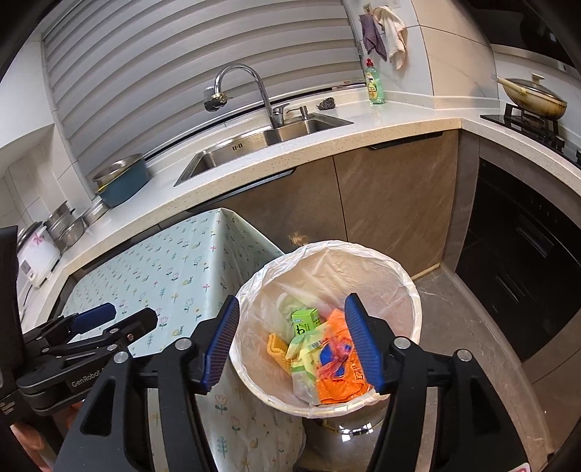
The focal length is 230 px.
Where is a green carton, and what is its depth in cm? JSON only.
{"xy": [305, 321], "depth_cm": 38.0}
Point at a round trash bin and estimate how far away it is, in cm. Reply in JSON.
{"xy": [410, 291], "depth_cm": 24.4}
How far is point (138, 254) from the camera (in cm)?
48.7
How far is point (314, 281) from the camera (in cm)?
38.6
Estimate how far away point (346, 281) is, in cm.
37.8
